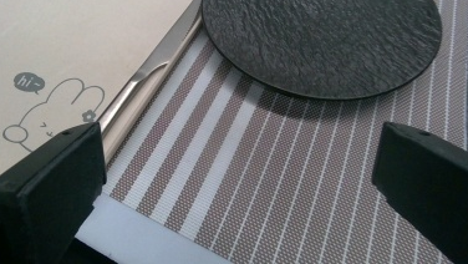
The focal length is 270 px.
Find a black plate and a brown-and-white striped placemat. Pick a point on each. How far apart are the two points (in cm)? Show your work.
Black plate: pixel (327, 29), depth ≈ 24.9 cm
Brown-and-white striped placemat: pixel (240, 165), depth ≈ 20.2 cm
Difference across the image ≈ 14.4 cm
Depth difference = 24.9 − 20.2 = 4.7 cm
Total distance = √(difference across the image² + depth difference²) = √(14.4² + 4.7²) = 15.1 cm
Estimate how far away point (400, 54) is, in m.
0.224
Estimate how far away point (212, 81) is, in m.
0.238
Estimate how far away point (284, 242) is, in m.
0.175
